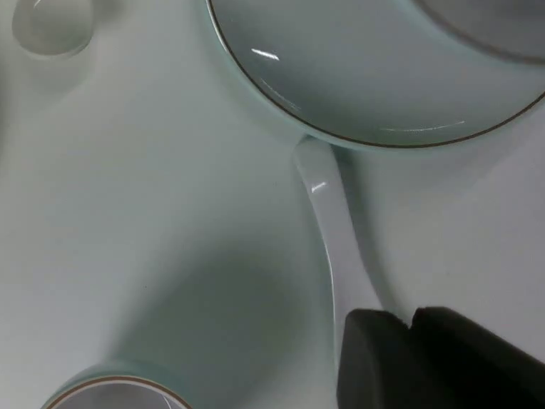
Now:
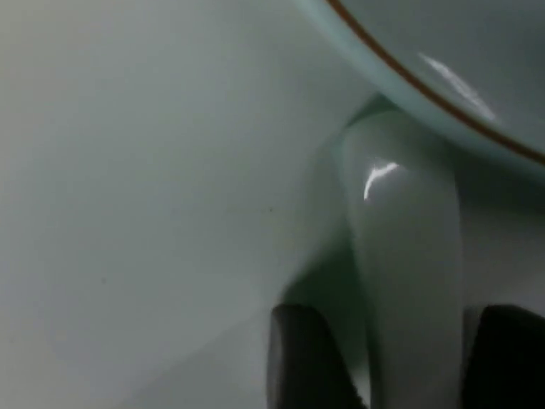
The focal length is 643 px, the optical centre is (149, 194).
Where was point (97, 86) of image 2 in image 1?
[201, 141]
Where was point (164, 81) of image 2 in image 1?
[225, 136]
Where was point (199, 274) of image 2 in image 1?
[249, 206]
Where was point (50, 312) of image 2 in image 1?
[194, 228]
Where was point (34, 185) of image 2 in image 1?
[183, 179]
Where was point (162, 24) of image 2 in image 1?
[221, 117]
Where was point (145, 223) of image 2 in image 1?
[226, 189]
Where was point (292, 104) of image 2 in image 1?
[272, 138]
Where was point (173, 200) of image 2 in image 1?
[235, 179]
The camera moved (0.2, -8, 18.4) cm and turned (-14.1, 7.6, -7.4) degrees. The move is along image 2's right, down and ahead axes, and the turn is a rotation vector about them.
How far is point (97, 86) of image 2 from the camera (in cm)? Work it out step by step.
Same point in image 1: (201, 141)
Lens distortion: small
Without the rotation = (201, 141) rotated by (14.1, -7.6, 7.4) degrees = (133, -22)
Shift in y = -22 - 86 = -108 px
Pixels from centre = -22 - 194 = -216 px
Depth = (focal length × move down - pixels from centre × move ahead) / shift = (643 × (-8) - (-216) × 18.4) / (-108) = (-5144 - (-3974.4)) / (-108) = -1169.6 / (-108) = 10.8 cm
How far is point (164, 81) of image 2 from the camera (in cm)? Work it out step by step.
Same point in image 1: (225, 136)
Lens distortion: small
Without the rotation = (225, 136) rotated by (14.1, -7.6, 7.4) degrees = (159, -24)
Shift in y = -24 - 81 = -105 px
Pixels from centre = -24 - 194 = -218 px
Depth = (focal length × move down - pixels from centre × move ahead) / shift = (643 × (-8) - (-218) × 18.4) / (-105) = (-5144 - (-4011.2)) / (-105) = -1132.8 / (-105) = 10.8 cm
